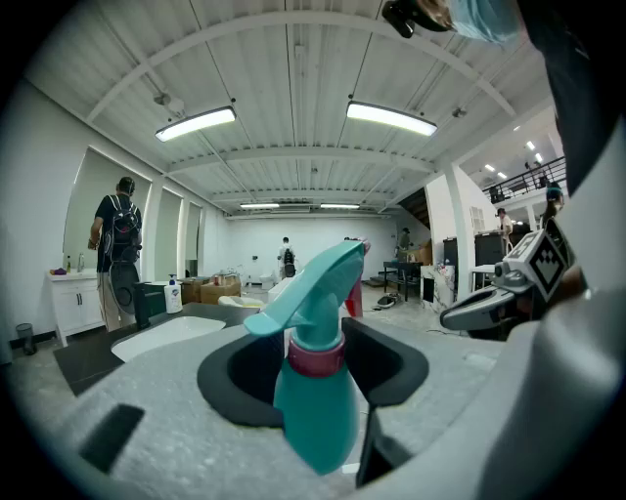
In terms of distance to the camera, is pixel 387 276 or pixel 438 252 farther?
pixel 387 276

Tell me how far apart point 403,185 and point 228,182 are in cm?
458.4

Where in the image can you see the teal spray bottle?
[316,391]

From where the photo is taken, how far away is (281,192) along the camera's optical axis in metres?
4.008

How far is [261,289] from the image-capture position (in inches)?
175.64

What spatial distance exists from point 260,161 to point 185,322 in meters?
3.009

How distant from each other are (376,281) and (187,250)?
5.910 m

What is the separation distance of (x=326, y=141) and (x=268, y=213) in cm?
348.9

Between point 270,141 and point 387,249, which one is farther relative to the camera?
point 387,249

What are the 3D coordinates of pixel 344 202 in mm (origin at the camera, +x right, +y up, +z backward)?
(1011, 1461, -4641)

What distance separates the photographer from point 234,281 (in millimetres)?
3083

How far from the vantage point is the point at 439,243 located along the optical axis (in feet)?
9.241

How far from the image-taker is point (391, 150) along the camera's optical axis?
7.508ft

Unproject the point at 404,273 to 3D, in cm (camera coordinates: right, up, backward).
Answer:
(231.9, -68.1, -340.9)

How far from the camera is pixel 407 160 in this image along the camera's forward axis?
2.391 metres

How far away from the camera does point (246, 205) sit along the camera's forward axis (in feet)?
13.635

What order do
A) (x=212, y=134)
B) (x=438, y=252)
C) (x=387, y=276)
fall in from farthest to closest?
1. (x=387, y=276)
2. (x=438, y=252)
3. (x=212, y=134)

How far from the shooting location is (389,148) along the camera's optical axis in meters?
2.243
